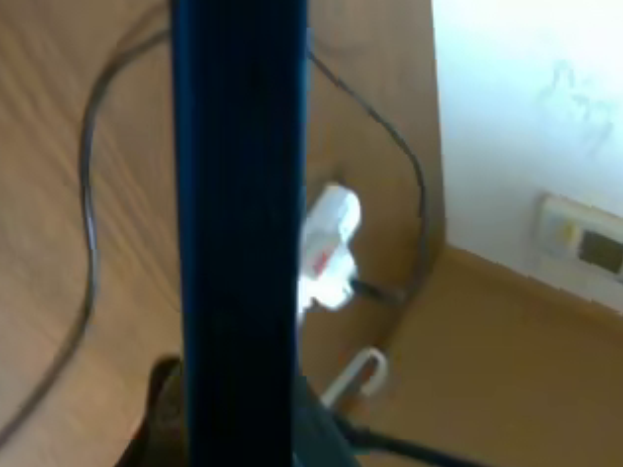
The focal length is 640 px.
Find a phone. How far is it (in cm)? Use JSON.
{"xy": [240, 86], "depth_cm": 5.5}
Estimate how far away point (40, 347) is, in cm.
38.2
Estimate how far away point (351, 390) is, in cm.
90.3
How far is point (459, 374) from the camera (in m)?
0.931
